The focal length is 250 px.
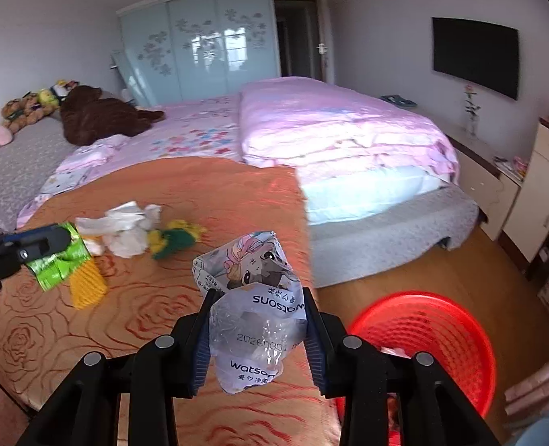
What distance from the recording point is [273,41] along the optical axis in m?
2.879

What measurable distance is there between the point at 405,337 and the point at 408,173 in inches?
27.47

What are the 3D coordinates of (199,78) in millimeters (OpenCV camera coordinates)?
(-1058, -2138, 3065)

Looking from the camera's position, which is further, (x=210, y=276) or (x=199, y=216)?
(x=199, y=216)

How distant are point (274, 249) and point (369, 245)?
78.6 centimetres

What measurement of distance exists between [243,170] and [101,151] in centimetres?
104.8

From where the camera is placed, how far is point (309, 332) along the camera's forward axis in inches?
3.55

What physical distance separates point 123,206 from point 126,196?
0.141m

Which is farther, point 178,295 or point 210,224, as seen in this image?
point 210,224

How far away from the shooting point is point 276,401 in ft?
0.487

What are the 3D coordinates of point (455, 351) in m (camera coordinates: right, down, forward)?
(0.248, 0.166, 0.232)

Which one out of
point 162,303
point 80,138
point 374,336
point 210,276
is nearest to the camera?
point 210,276

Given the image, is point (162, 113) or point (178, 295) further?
point (162, 113)

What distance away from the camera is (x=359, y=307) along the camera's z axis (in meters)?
0.862

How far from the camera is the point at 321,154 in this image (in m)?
0.748

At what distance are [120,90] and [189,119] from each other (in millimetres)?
2123

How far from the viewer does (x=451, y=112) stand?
61.45 inches

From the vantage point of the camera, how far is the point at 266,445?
120 millimetres

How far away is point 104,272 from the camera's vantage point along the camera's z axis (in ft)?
0.828

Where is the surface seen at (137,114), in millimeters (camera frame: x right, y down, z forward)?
(-961, -796, 1458)

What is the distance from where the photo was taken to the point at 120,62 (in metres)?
2.399

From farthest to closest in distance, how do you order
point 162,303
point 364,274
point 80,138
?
point 80,138
point 364,274
point 162,303

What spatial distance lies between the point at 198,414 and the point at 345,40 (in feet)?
13.777
